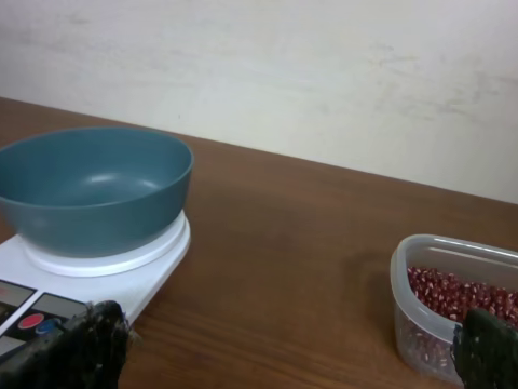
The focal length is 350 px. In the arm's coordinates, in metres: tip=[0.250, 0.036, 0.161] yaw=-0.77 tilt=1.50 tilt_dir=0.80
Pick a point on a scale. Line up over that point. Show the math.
Scale: at (24, 287)
Going straight down, the gripper lands: below the image
Gap right in the image ≈ -0.206 m
Gap up in the image ≈ 0.142 m
Image right, in the arm's axes = (cos(yaw), sin(yaw)) = (cos(-0.77), sin(-0.77)) = (0.718, -0.696)
Image up, in the arm's axes = (-sin(yaw), cos(yaw)) = (0.696, 0.718)
Move = gap right × image right + gap up × image up = -0.206 × (0.718, -0.696) + 0.142 × (0.696, 0.718) = (-0.049, 0.245) m
New position = tip + move = (0.250, 0.036) + (-0.049, 0.245) = (0.201, 0.281) m
Length of the move = √((-0.049)² + 0.245²) = 0.250 m
Lined up before the move (within 0.02 m)? 0.250 ≥ 0.02, so no
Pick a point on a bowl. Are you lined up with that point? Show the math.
Bowl: at (84, 185)
Going straight down, the gripper lands: below the image
Gap right in the image ≈ -0.219 m
Gap up in the image ≈ 0.266 m
Image right, in the arm's axes = (cos(yaw), sin(yaw)) = (cos(-0.77), sin(-0.77)) = (0.718, -0.696)
Image up, in the arm's axes = (-sin(yaw), cos(yaw)) = (0.696, 0.718)
Move = gap right × image right + gap up × image up = -0.219 × (0.718, -0.696) + 0.266 × (0.696, 0.718) = (0.028, 0.343) m
New position = tip + move = (0.250, 0.036) + (0.028, 0.343) = (0.278, 0.379) m
Length of the move = √(0.028² + 0.343²) = 0.344 m
Lined up (within 0.02 m)? 0.344 ≥ 0.02, so no
